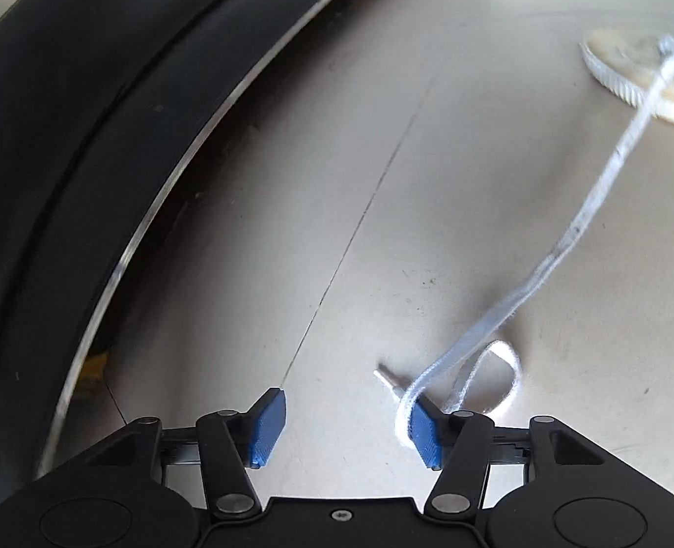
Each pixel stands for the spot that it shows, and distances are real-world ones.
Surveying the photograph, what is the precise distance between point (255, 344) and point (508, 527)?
31.5cm

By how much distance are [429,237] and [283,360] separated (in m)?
0.16

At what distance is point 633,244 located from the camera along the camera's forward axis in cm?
18.0

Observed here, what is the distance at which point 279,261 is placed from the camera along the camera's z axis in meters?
0.38

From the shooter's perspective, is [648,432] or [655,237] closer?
[648,432]

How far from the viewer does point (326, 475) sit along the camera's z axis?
22.8 centimetres

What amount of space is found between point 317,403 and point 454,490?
217mm

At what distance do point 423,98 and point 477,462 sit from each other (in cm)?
39.7

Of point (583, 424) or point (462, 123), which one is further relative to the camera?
point (462, 123)

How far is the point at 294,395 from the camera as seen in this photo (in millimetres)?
283

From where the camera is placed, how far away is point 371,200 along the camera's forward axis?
34.6cm

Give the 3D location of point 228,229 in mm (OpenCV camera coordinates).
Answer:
(-141, -59, 465)

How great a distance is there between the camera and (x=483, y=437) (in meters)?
0.08

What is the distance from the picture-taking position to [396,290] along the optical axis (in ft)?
0.92

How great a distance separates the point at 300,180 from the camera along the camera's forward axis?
1.393ft

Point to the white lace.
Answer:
(582, 224)

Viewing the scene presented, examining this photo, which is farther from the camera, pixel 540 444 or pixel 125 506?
pixel 540 444

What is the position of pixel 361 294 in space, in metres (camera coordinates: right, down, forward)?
(0.020, 0.017, 0.297)
